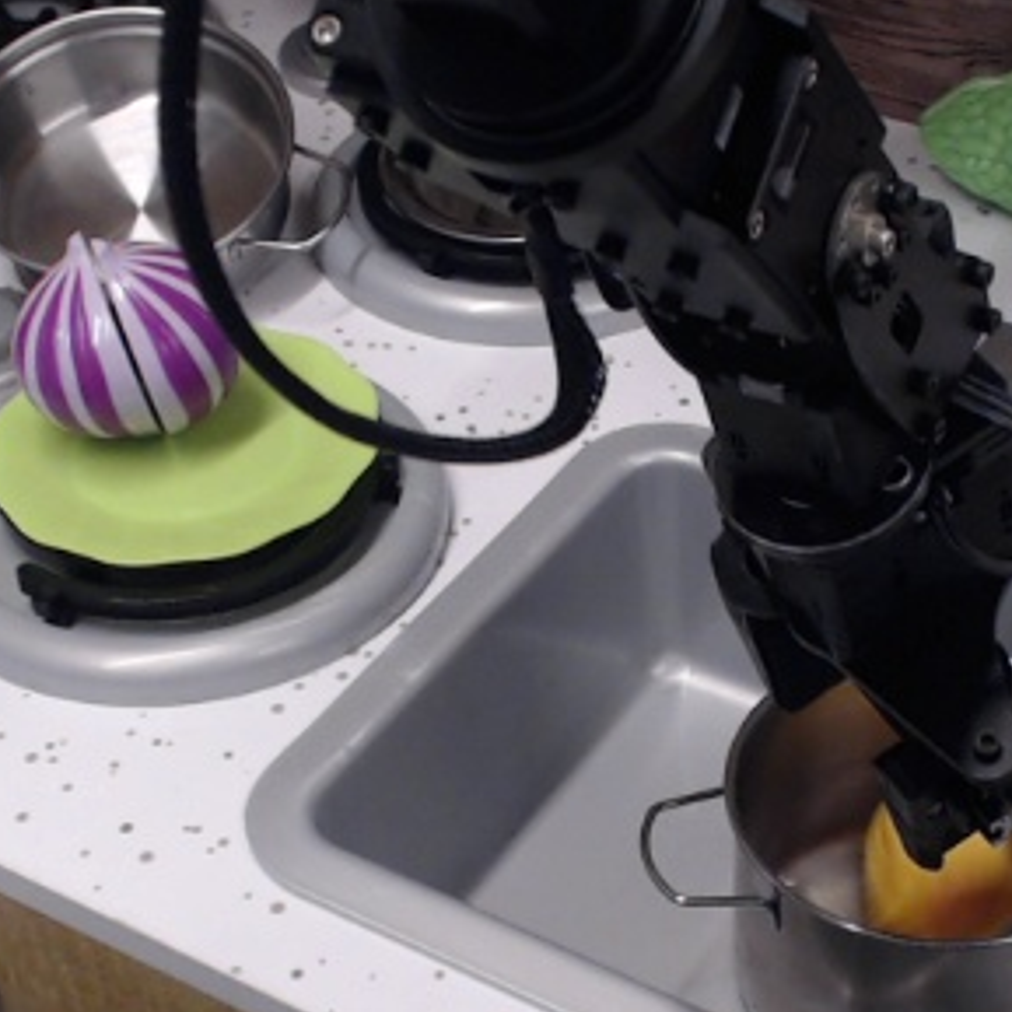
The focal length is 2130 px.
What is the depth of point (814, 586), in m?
0.40
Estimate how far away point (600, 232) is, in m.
0.30
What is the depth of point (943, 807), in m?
0.42
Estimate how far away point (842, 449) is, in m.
0.36
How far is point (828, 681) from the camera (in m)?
0.49
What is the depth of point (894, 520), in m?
0.38
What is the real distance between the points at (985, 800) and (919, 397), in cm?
9.1
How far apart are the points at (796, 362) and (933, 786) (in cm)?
9.9
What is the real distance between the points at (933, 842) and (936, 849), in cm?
0.5
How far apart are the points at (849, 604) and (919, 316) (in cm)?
6.4
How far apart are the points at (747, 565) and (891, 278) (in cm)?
12.6
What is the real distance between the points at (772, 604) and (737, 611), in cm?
1.4
